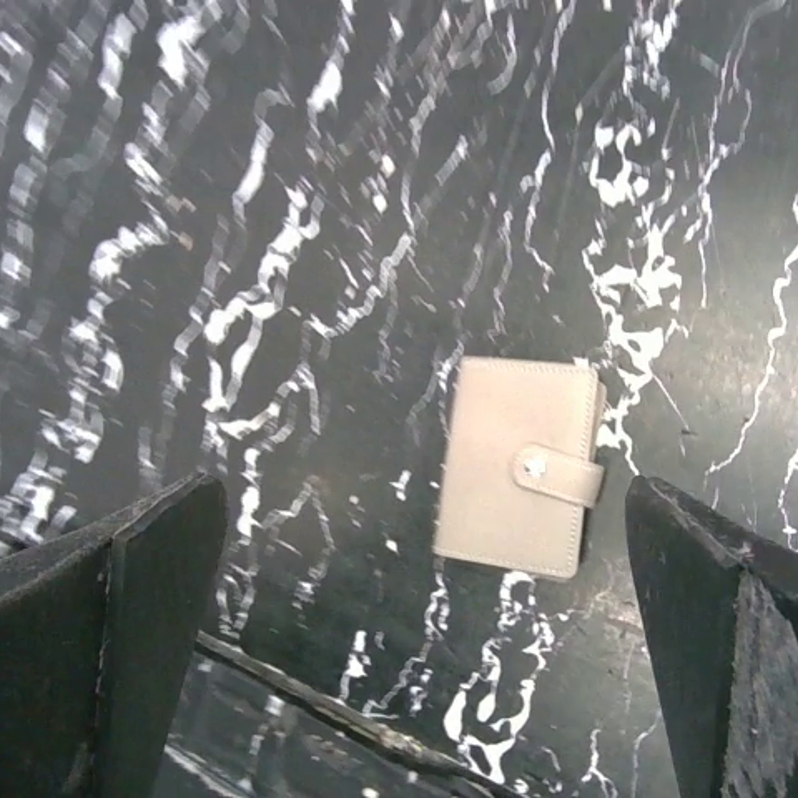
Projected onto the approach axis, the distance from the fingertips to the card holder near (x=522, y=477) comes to 5 in.
